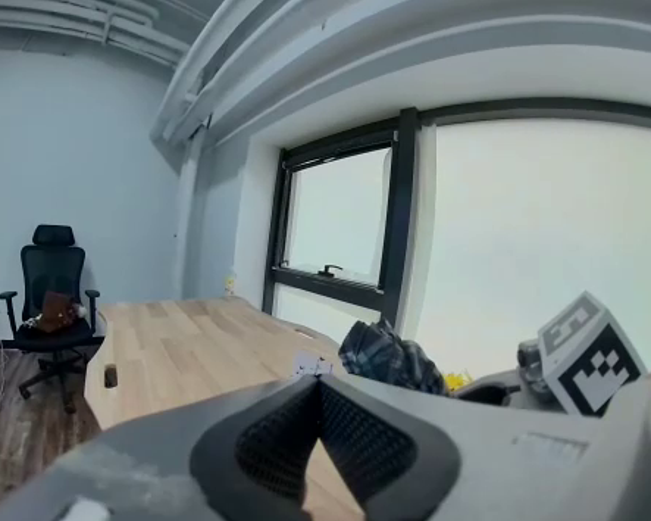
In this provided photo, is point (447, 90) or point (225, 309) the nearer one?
point (447, 90)

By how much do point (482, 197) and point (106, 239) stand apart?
2.568 m

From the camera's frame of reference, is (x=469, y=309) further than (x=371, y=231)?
No

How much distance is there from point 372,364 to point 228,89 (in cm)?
144.4

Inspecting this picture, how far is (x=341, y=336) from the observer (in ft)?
3.804

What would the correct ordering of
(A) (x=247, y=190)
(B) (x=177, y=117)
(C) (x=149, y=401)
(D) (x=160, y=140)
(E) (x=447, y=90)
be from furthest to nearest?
1. (D) (x=160, y=140)
2. (B) (x=177, y=117)
3. (A) (x=247, y=190)
4. (E) (x=447, y=90)
5. (C) (x=149, y=401)

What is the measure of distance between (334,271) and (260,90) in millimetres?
1161

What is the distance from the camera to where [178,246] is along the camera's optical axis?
1.483 m

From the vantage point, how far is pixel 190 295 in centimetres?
172.2

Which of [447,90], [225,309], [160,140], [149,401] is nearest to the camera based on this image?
[149,401]

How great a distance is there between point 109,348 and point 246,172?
115.0cm

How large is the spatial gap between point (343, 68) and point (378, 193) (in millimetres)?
619

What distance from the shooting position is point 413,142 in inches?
33.56

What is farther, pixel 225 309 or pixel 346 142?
pixel 346 142

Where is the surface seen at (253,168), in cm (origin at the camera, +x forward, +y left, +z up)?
(129.3, 44.9, 58.5)

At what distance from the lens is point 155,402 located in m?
0.333

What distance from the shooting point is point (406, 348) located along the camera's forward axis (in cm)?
19.4

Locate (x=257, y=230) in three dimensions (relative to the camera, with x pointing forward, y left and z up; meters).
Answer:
(1.375, 0.434, 0.195)

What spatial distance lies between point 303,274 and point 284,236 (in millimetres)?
330

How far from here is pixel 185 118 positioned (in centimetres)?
129.0

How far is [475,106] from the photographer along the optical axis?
72.5 centimetres

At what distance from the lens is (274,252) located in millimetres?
1443

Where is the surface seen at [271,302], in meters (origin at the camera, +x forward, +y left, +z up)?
(1.480, 0.372, -0.291)
